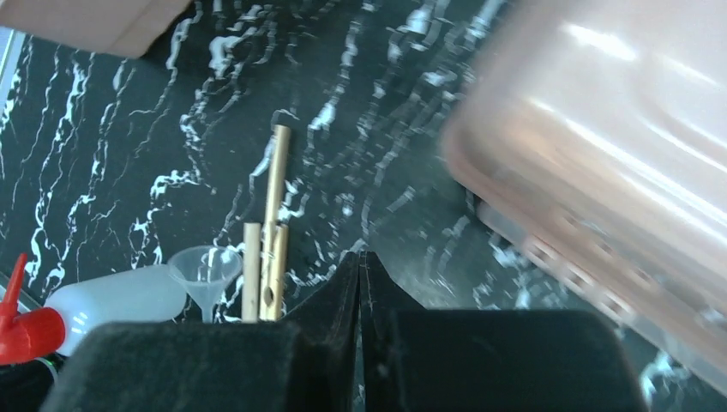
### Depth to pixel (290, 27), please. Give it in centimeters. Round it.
Around 33cm

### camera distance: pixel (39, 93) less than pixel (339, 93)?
No

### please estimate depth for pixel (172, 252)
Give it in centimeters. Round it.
Around 38cm

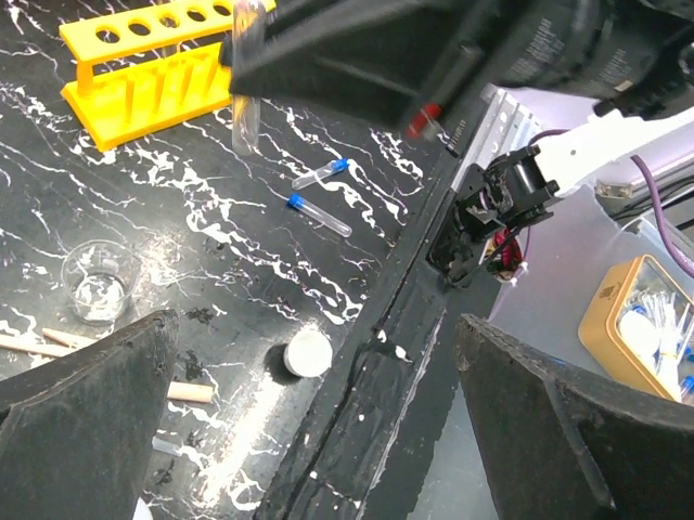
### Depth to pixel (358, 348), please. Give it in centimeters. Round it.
Around 53cm

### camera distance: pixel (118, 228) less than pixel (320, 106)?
No

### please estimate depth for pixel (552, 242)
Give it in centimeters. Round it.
Around 74cm

